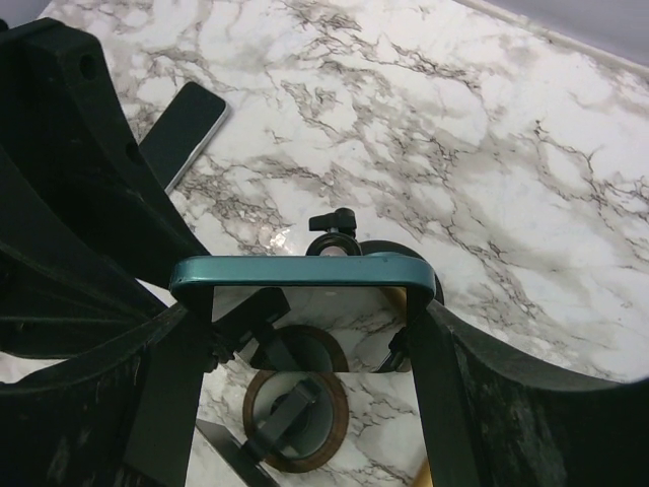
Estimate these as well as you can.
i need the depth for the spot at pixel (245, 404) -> 349 millimeters.
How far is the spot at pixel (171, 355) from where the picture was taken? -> 105 millimeters.
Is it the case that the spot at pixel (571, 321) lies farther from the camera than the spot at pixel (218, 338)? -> Yes.
